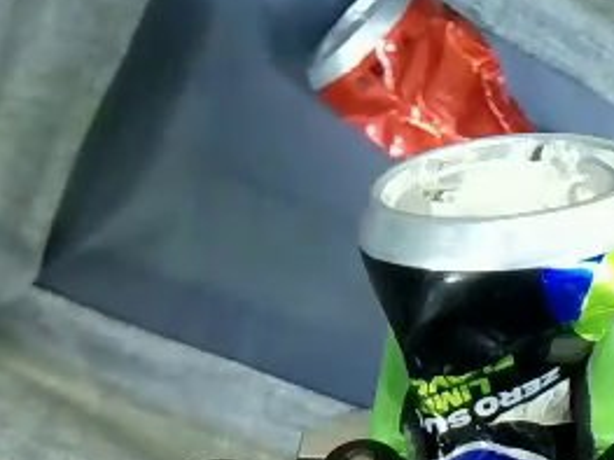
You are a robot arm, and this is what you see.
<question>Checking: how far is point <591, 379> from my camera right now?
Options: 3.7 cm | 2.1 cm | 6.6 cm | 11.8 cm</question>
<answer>11.8 cm</answer>
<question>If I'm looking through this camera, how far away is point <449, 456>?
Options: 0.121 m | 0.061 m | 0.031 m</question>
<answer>0.121 m</answer>
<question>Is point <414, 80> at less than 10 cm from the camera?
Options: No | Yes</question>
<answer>No</answer>
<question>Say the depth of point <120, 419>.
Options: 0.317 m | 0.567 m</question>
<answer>0.317 m</answer>
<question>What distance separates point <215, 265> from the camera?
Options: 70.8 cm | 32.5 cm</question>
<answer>32.5 cm</answer>
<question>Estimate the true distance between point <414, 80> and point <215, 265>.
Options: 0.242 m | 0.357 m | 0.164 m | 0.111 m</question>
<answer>0.111 m</answer>
